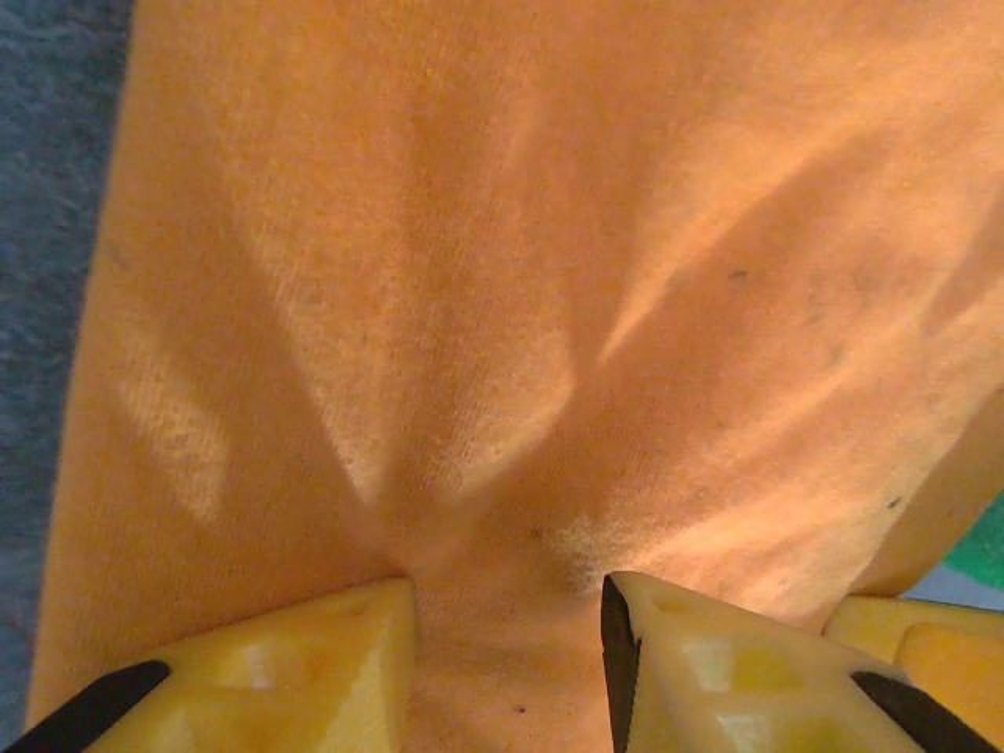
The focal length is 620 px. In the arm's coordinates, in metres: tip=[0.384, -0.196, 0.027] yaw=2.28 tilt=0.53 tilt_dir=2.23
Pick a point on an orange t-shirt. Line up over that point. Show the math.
Orange t-shirt: pixel (502, 283)
Spot straight below the gripper: (482, 580)
Error right in the picture ≈ 0.005 m
Error up in the picture ≈ 0.049 m
Picture right, in the arm's axes = (cos(yaw), sin(yaw)) = (cos(2.28), sin(2.28)) = (-0.651, 0.759)
Picture up, in the arm's axes = (-sin(yaw), cos(yaw)) = (-0.759, -0.651)
Move = error right * picture right + error up * picture up = 0.005 * (-0.651, 0.759) + 0.049 * (-0.759, -0.651) = (-0.040, -0.028) m
Target = tip + move = (0.384, -0.196) + (-0.040, -0.028) = (0.344, -0.224) m
Distance to move = sqrt((-0.040)^2 + (-0.028)^2) = 0.049 m
Lined up before the move (within 0.02 m)? 0.049 >= 0.02, so no
